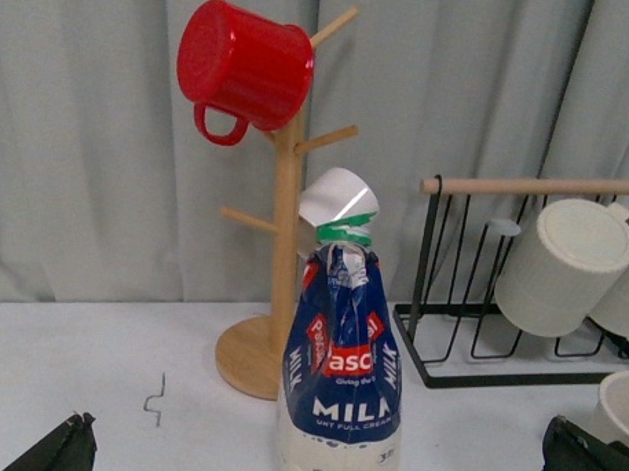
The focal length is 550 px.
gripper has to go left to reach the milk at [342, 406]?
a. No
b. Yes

a. No

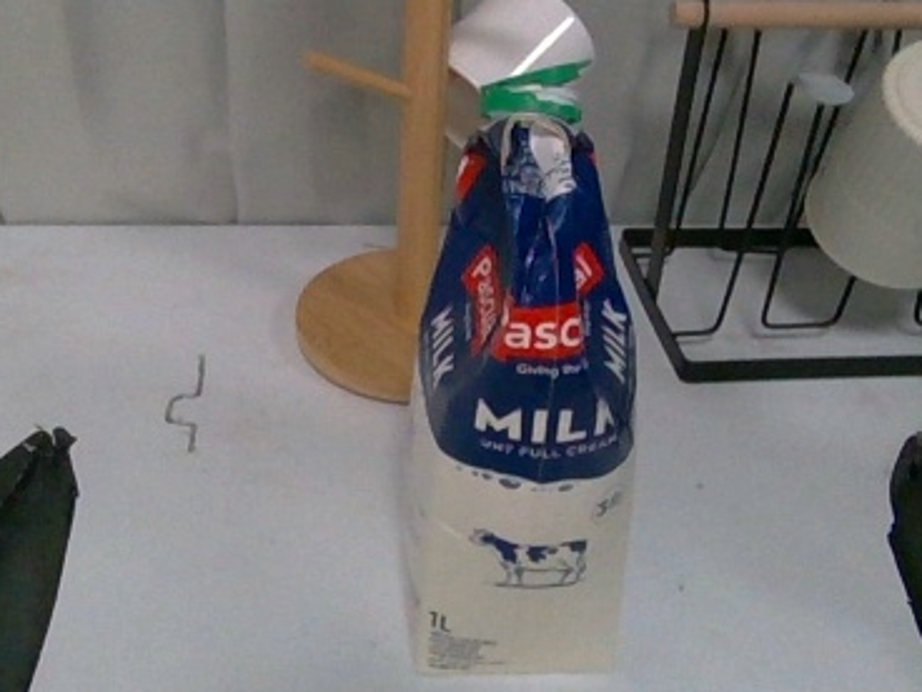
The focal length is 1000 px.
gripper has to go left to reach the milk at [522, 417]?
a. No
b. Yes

a. No

